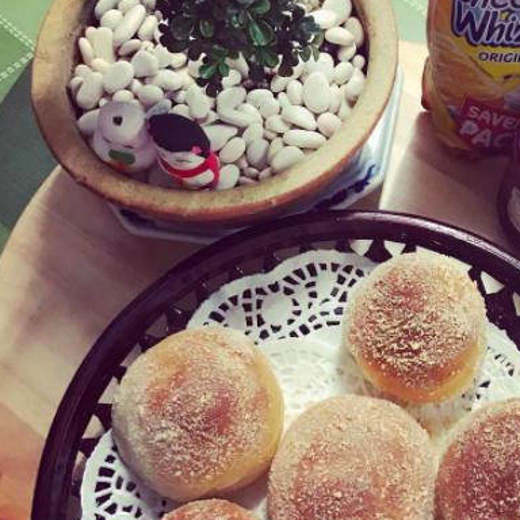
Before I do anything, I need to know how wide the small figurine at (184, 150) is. 24 millimetres
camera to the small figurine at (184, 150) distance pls Maybe 536 millimetres.
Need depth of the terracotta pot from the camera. Around 547 millimetres.
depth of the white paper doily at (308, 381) The depth is 556 millimetres.
